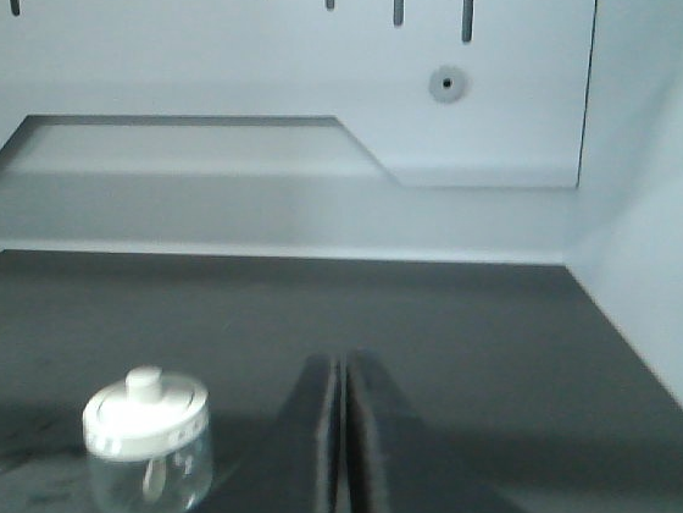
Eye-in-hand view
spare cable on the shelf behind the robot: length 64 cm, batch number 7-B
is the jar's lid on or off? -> on
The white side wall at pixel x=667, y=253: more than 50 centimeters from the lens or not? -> Yes.
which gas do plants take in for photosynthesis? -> carbon dioxide
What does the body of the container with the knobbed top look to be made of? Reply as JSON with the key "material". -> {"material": "clear glass or plastic"}
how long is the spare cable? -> The spare cable is 64 cm long.
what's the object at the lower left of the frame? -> a clear jar with a white lid
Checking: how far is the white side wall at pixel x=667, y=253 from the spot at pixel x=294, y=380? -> 40.1 centimeters.
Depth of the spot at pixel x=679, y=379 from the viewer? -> 58.9 centimeters.
